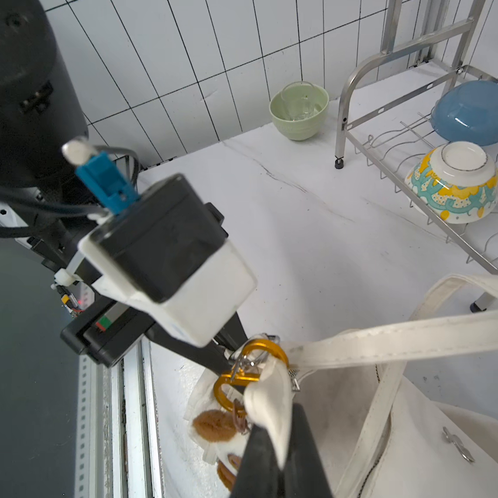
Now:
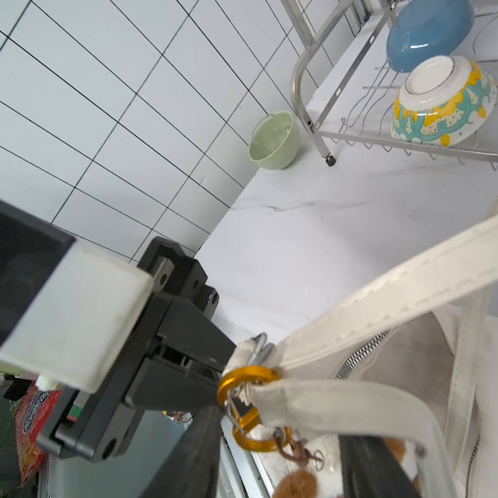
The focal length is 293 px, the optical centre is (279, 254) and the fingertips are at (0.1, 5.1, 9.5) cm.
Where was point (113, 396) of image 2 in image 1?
[140, 325]
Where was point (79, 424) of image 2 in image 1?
[107, 335]
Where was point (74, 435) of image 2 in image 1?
[100, 342]
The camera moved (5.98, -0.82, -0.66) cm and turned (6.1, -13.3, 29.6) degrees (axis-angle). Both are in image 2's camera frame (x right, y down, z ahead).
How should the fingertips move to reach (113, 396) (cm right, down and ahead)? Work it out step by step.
In image 1: (140, 325)
Lens distortion: small
Corrected for the turn = (140, 325) rotated by (-6.1, 13.3, -29.6) degrees = (268, 394)
Shift in x = 268 - 113 = 155 px
Pixels from centre = 268 - 279 = -11 px
Depth = (focal length · move right - pixels from centre · move ahead) / shift = (293 · 5.98 - (-11) · (-0.66)) / 155 = (1752.14 - 7.26) / 155 = 1744.88 / 155 = 11.3 cm
Right of the camera ≈ -6.4 cm
Down from the camera ≈ 5.1 cm
From the fingertips = (right, down, depth) - fingertips = (-6.4, 5.1, 11.3) - (0.1, 5.1, 9.5) = (-6.5, 0.0, 1.8) cm
Between the fingers? no
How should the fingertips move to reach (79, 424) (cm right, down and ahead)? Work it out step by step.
In image 1: (107, 335)
Lens distortion: small
Corrected for the turn = (107, 335) rotated by (-6.1, 13.3, -29.6) degrees = (246, 416)
Shift in x = 246 - 79 = 167 px
Pixels from centre = 246 - 279 = -33 px
Depth = (focal length · move right - pixels from centre · move ahead) / shift = (293 · 5.98 - (-33) · (-0.66)) / 167 = (1752.14 - 21.78) / 167 = 1730.36 / 167 = 10.4 cm
Right of the camera ≈ -7.1 cm
Down from the camera ≈ 5.7 cm
From the fingertips = (right, down, depth) - fingertips = (-7.1, 5.7, 10.4) - (0.1, 5.1, 9.5) = (-7.2, 0.6, 0.9) cm
Between the fingers? no
